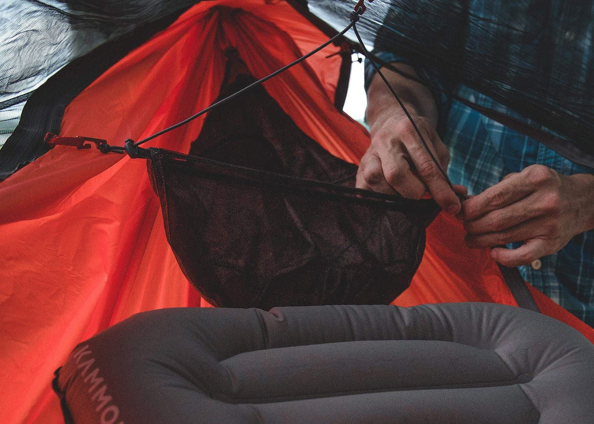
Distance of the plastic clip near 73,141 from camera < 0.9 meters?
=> yes
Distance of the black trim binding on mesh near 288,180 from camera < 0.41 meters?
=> no
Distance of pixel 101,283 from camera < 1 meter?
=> yes
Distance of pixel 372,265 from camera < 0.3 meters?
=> no
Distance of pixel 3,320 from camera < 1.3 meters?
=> yes
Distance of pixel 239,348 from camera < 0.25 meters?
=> no
